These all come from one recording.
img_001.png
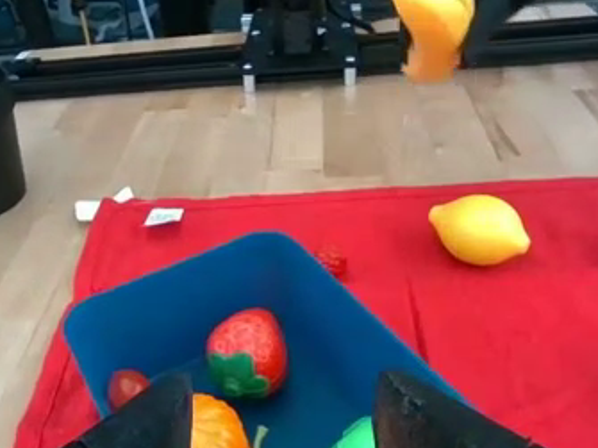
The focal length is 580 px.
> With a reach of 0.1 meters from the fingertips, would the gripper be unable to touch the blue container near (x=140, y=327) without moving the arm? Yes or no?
Yes
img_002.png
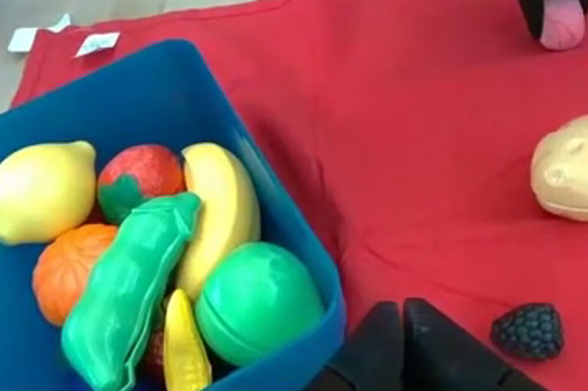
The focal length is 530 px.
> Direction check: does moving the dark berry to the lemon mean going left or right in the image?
Left
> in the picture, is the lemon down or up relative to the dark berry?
Up
